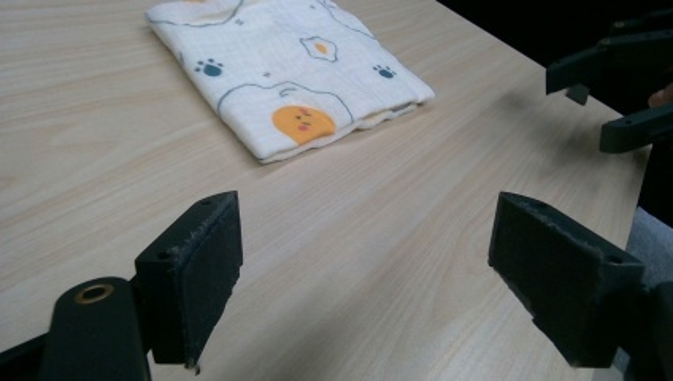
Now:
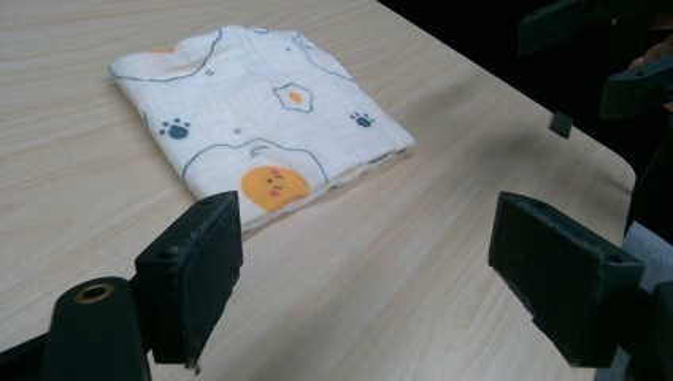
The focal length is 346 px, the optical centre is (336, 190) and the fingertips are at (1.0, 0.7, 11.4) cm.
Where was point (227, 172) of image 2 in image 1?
[259, 108]
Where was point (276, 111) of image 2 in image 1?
[303, 59]
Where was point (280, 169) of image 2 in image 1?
[308, 108]
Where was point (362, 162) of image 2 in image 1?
[385, 108]
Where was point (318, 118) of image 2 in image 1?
[342, 67]
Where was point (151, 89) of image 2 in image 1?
[186, 32]
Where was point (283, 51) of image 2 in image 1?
[308, 8]
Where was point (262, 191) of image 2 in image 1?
[292, 125]
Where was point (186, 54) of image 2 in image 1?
[218, 4]
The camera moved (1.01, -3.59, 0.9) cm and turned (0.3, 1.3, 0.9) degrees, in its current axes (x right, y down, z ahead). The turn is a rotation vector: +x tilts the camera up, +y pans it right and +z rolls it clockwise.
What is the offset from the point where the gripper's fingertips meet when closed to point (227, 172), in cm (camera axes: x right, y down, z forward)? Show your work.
In image 1: (259, 108)
Lens distortion: small
With the camera's turn undone = (259, 108) rotated by (-0.3, -1.3, -0.9) degrees = (250, 111)
Parallax in y = 111 - 172 = -61 px
Pixels from centre = 111 - 190 = -79 px
Depth = (focal length · move down - pixels from centre · move ahead) / parallax = (346 · (-3.59) - (-79) · 0.9) / (-61) = (-1242.14 - (-71.1)) / (-61) = -1171.04 / (-61) = 19.2 cm
Right of the camera = (x - centre x) · depth / focal length = (227 - 336) · 19.2 / 346 = -6.0 cm
Down from the camera = (y - centre y) · depth / focal length = (172 - 190) · 19.2 / 346 = -1.0 cm
Offset = (right, down, depth) - fingertips = (-6.0, -1.0, 19.2) - (1.0, 0.7, 11.4) = (-7.0, -1.7, 7.8) cm
If I closed now, would that point be between the fingertips? no
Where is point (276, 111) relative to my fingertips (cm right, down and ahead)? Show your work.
In image 1: (303, 59)
Lens distortion: small
With the camera's turn undone = (303, 59) rotated by (-0.3, -1.3, -0.9) degrees = (293, 61)
Parallax in y = 61 - 111 = -50 px
Pixels from centre = 61 - 190 = -129 px
Depth = (focal length · move down - pixels from centre · move ahead) / parallax = (346 · (-3.59) - (-129) · 0.9) / (-50) = (-1242.14 - (-116.1)) / (-50) = -1126.04 / (-50) = 22.5 cm
Right of the camera = (x - centre x) · depth / focal length = (276 - 336) · 22.5 / 346 = -3.9 cm
Down from the camera = (y - centre y) · depth / focal length = (111 - 190) · 22.5 / 346 = -5.1 cm
Offset = (right, down, depth) - fingertips = (-3.9, -5.1, 22.5) - (1.0, 0.7, 11.4) = (-4.9, -5.8, 11.1) cm
If I closed now, would that point be between the fingertips? no
